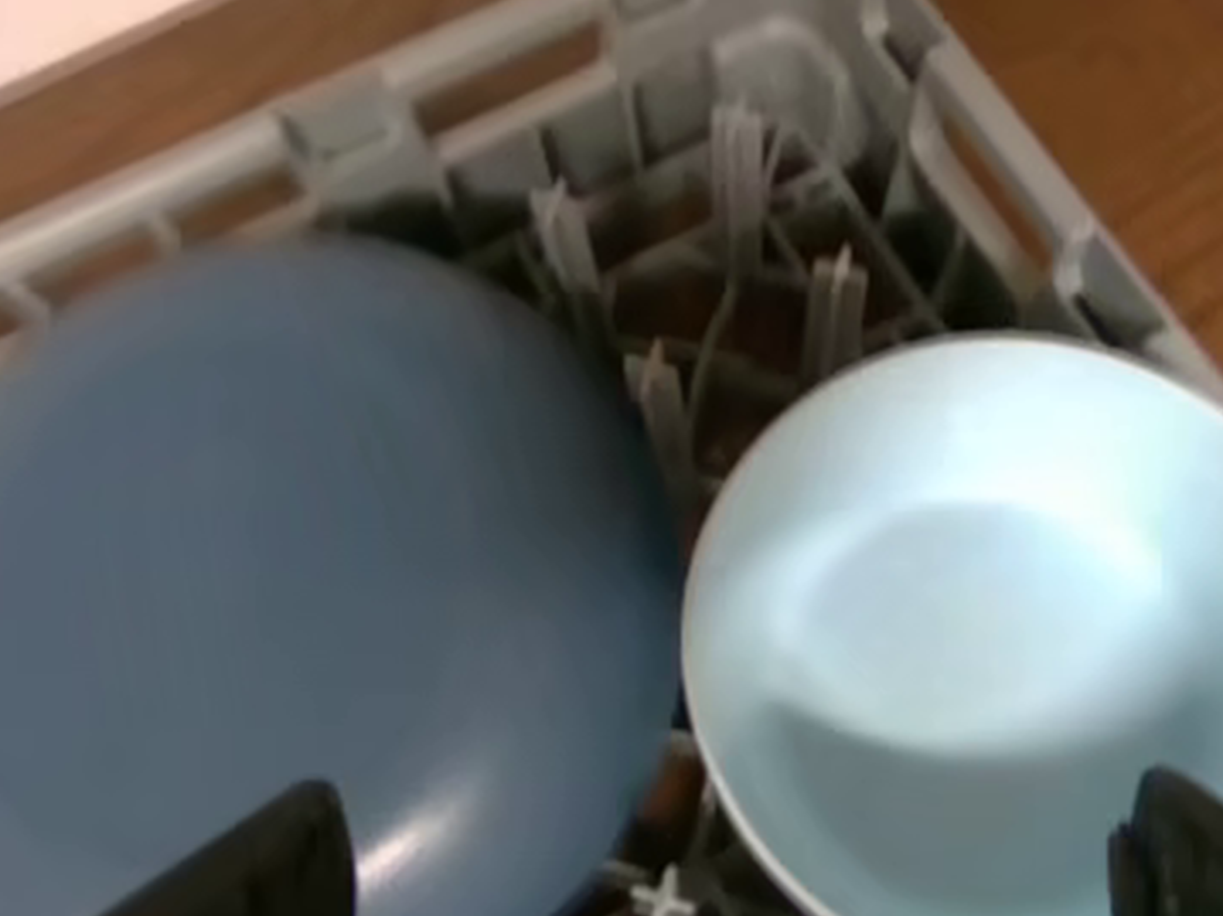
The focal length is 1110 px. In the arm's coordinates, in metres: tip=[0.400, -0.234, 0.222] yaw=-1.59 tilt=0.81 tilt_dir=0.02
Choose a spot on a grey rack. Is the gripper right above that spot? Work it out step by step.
Grey rack: pixel (720, 192)
Where the gripper would land: (747, 897)
Offset right in the image ≈ -0.007 m
Offset up in the image ≈ 0.189 m
Image right, in the arm's axes = (cos(yaw), sin(yaw)) = (cos(-1.59), sin(-1.59)) = (-0.019, -1.000)
Image up, in the arm's axes = (-sin(yaw), cos(yaw)) = (1.000, -0.019)
Move = offset right × image right + offset up × image up = -0.007 × (-0.019, -1.000) + 0.189 × (1.000, -0.019) = (0.189, 0.003) m
New position = tip + move = (0.400, -0.234) + (0.189, 0.003) = (0.589, -0.231) m
Distance to move = √(0.189² + 0.003²) = 0.189 m
Lined up (within 0.02 m)? 0.189 ≥ 0.02, so no
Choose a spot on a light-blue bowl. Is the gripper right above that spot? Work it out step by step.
Light-blue bowl: pixel (1023, 587)
Where the gripper would land: (747, 897)
Offset right in the image ≈ 0.058 m
Offset up in the image ≈ 0.058 m
Image right, in the arm's axes = (cos(yaw), sin(yaw)) = (cos(-1.59), sin(-1.59)) = (-0.019, -1.000)
Image up, in the arm's axes = (-sin(yaw), cos(yaw)) = (1.000, -0.019)
Move = offset right × image right + offset up × image up = 0.058 × (-0.019, -1.000) + 0.058 × (1.000, -0.019) = (0.057, -0.059) m
New position = tip + move = (0.400, -0.234) + (0.057, -0.059) = (0.457, -0.293) m
Distance to move = √(0.057² + (-0.059)²) = 0.082 m
Lined up (within 0.02 m)? 0.082 ≥ 0.02, so no
